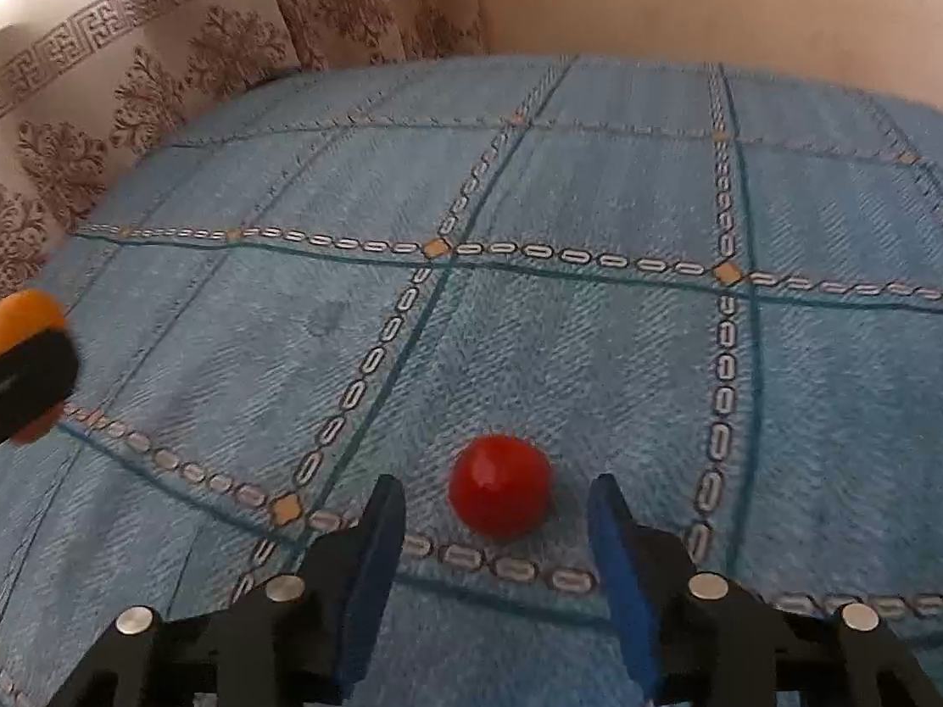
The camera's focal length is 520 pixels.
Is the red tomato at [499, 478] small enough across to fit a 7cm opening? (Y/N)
Y
